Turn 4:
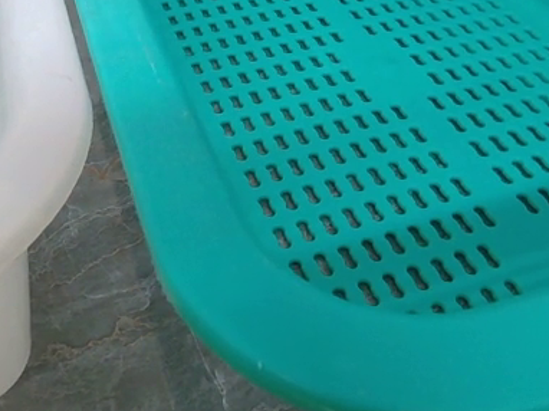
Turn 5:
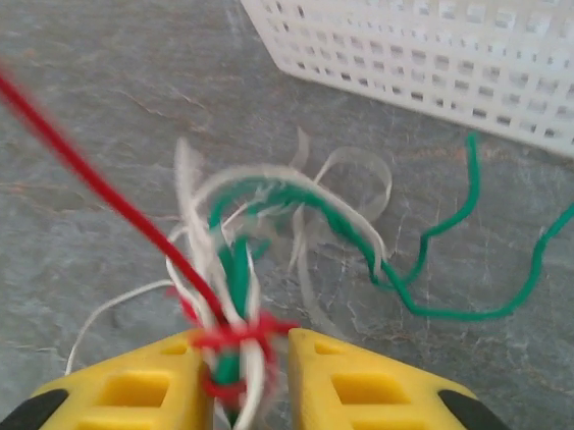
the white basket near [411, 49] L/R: Right.
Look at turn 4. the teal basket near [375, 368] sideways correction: 0.7 inches right.
